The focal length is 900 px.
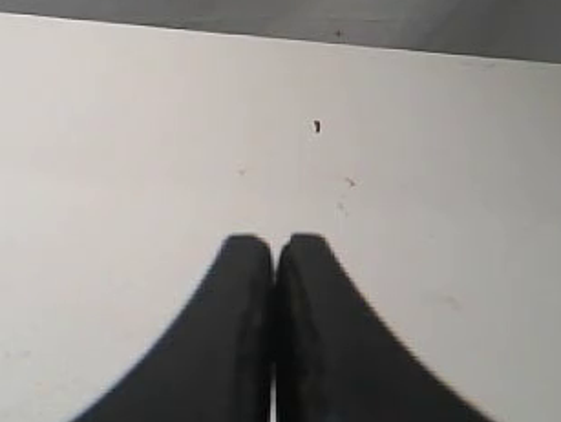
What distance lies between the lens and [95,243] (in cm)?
45.3

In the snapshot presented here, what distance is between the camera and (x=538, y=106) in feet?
2.074

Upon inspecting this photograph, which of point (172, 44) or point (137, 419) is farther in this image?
point (172, 44)

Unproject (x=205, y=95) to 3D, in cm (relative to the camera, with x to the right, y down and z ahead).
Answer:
(-5.0, -7.6, 59.5)

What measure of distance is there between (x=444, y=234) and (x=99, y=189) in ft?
0.618

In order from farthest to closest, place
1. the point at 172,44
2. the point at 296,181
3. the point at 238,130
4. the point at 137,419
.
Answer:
1. the point at 172,44
2. the point at 238,130
3. the point at 296,181
4. the point at 137,419

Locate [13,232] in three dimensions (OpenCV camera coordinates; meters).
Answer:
(-0.133, 0.011, 0.453)

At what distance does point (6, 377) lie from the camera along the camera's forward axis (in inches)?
14.78

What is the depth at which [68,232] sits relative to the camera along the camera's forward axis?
0.458m

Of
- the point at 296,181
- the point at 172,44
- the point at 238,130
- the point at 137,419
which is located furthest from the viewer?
the point at 172,44

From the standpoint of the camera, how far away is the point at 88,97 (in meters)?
0.576

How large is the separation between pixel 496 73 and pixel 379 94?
10.7 cm

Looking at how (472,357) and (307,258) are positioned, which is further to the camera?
(472,357)

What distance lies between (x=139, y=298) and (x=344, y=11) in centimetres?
59.4

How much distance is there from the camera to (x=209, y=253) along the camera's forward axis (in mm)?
456

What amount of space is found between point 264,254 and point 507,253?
392 millimetres

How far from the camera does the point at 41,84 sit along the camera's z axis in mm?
586

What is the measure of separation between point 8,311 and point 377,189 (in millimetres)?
217

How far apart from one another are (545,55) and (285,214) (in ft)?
1.920

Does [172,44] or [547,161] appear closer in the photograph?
[547,161]

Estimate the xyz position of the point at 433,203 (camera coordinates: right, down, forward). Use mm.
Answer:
(87, -4, 514)

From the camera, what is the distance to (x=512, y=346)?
1.391 feet

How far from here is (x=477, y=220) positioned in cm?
50.5
